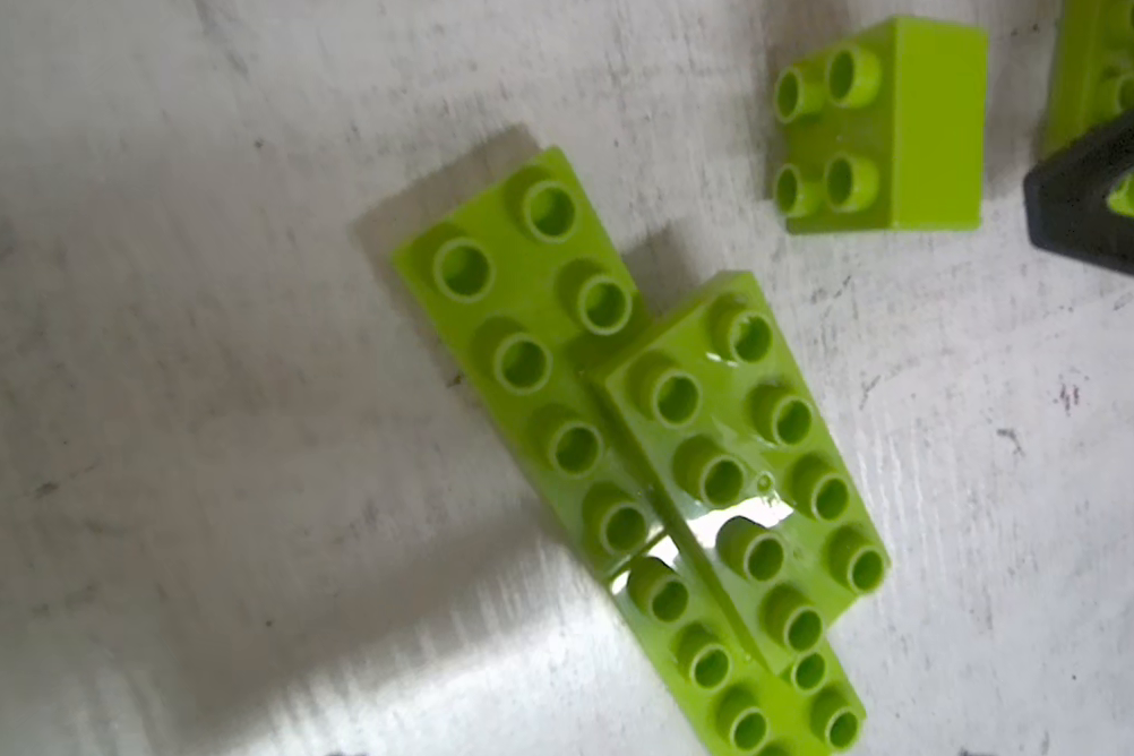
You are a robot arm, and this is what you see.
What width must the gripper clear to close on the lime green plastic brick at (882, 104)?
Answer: 0.035 meters.
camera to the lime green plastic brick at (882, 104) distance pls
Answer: 0.122 meters.
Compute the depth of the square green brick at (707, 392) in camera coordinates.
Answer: 0.126 meters.
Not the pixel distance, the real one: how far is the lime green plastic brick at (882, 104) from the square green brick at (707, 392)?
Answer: 0.052 meters.
